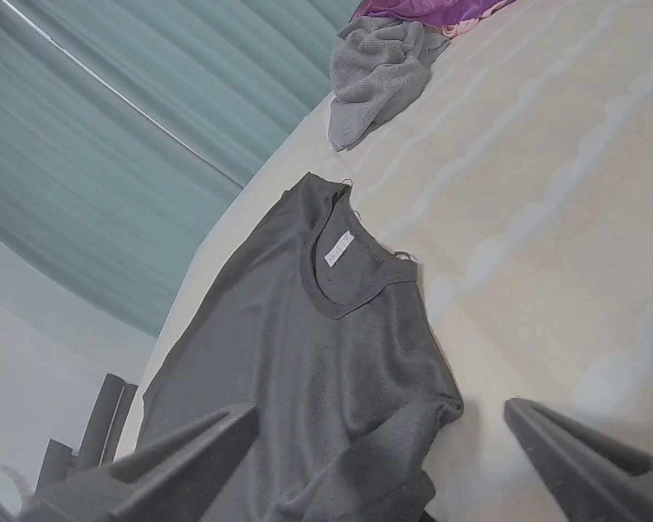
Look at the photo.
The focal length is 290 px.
Of the spot at pixel (225,71) and the spot at pixel (389,92), the one farther from the camera is the spot at pixel (225,71).
From the viewpoint of this photo, the spot at pixel (324,0) is 117.9 centimetres away.
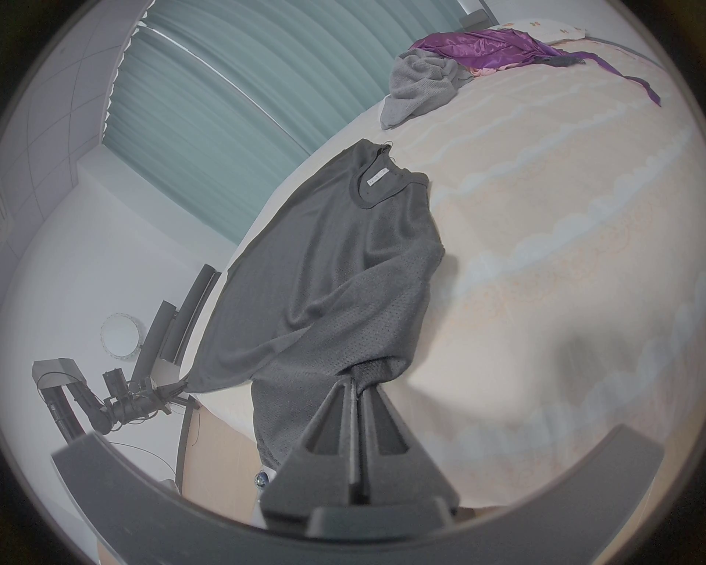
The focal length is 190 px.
Of the spot at pixel (487,279) and the spot at pixel (425,243), the one farther from the camera is the spot at pixel (425,243).
From the viewpoint of this photo, the spot at pixel (300,411) is 10.6 centimetres away.
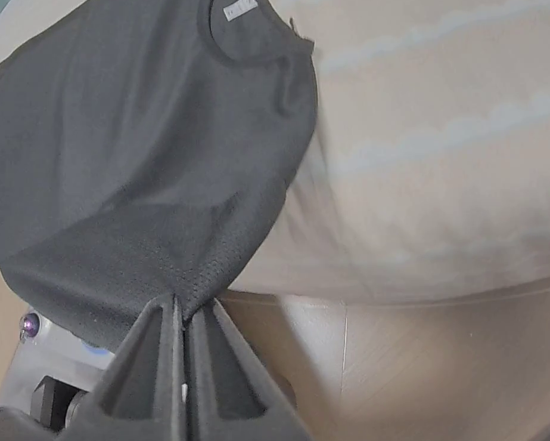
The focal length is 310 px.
Of the spot at pixel (422,215) and the spot at pixel (285,245), the one farther from the camera is the spot at pixel (285,245).
From the viewpoint of this photo, the spot at pixel (157,148) is 20.0 centimetres away.
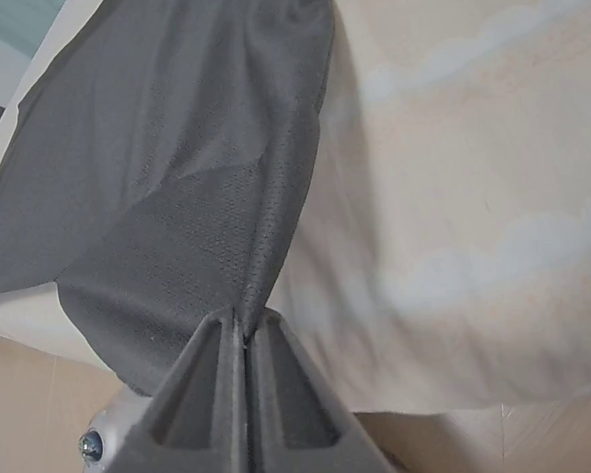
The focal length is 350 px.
Of the spot at pixel (403,141) and the spot at pixel (43,391), the one farther from the camera is the spot at pixel (43,391).
From the viewpoint of this photo, the spot at pixel (451,235) is 11.3 centimetres away.
